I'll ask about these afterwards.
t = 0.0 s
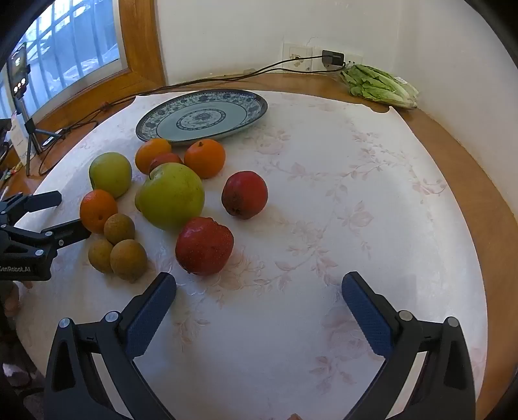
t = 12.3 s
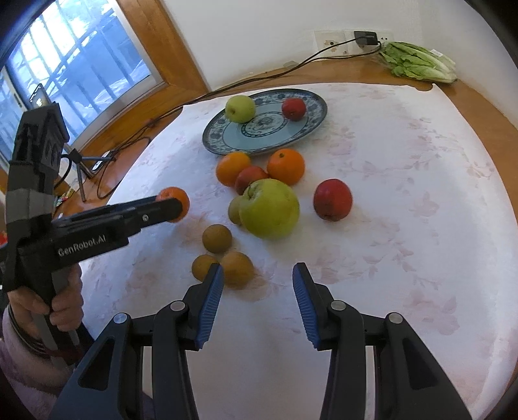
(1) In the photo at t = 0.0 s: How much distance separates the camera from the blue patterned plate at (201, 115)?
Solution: 24.5 cm
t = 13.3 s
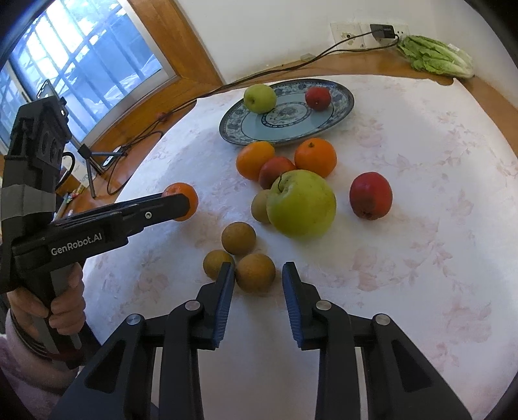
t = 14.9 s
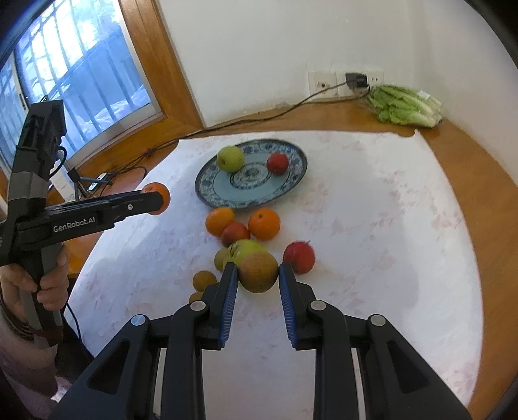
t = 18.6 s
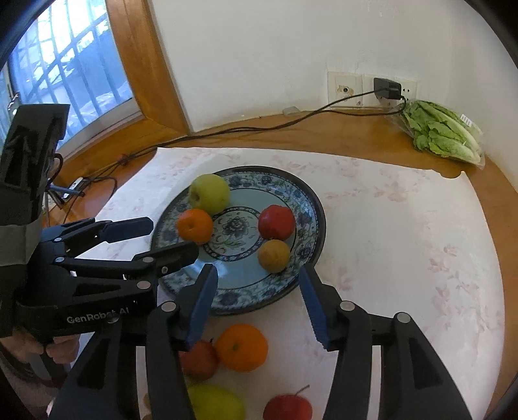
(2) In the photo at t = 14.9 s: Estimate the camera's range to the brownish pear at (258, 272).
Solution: 11.5 cm
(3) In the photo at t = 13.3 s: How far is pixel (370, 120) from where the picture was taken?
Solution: 18.2 cm
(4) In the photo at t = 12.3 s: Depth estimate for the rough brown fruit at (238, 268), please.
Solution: 13.6 cm
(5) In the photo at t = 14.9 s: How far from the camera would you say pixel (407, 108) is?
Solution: 32.1 cm
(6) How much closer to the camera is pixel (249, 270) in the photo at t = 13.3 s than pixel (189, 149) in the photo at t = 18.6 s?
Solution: 24.2 cm
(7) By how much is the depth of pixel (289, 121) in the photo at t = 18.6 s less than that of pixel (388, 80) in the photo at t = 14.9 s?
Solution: 6.2 cm
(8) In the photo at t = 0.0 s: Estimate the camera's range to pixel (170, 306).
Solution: 10.5 cm
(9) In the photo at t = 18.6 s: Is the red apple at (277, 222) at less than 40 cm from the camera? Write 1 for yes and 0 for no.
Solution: 1
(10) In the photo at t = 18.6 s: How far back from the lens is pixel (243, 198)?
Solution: 22.7 cm
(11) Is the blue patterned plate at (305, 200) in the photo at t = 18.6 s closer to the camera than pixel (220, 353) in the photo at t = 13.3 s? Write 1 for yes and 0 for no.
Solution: 0
